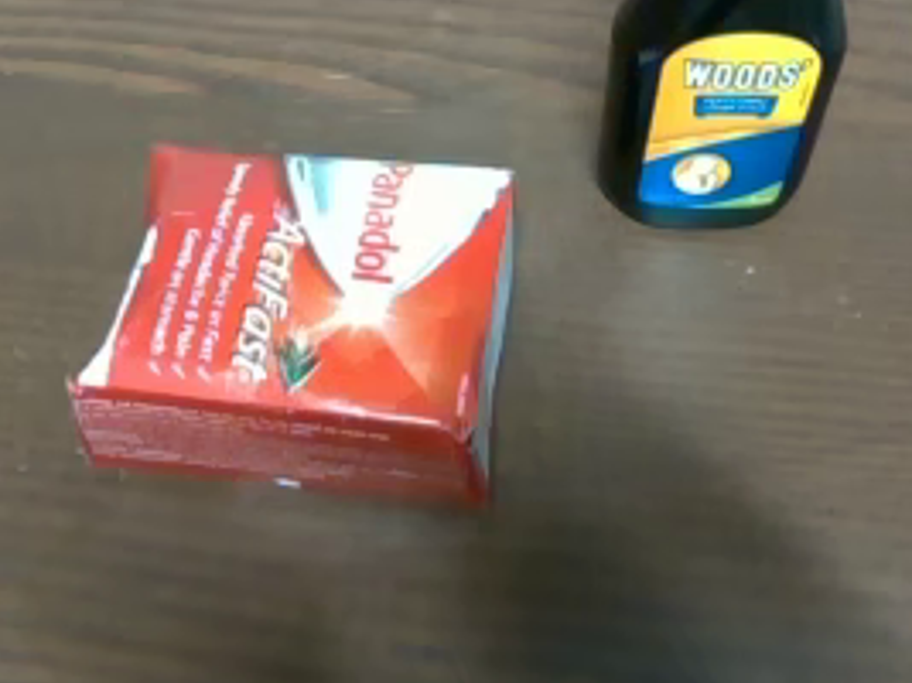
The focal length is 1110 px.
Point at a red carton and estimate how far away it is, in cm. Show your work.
Pixel: (295, 363)
Endpoints: (123, 299), (500, 338)
Span in the image = sqrt((500 - 123)**2 + (338 - 299)**2) = 379 px
Physical span ~ 7.8 cm
Distance = focal length * physical span / span in the image = 1110 * 7.8 / 379 = 22.8 cm
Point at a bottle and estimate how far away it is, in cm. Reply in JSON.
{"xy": [729, 35], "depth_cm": 23.5}
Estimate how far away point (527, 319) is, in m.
0.266
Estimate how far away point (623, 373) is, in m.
0.256
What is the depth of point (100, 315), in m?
0.267
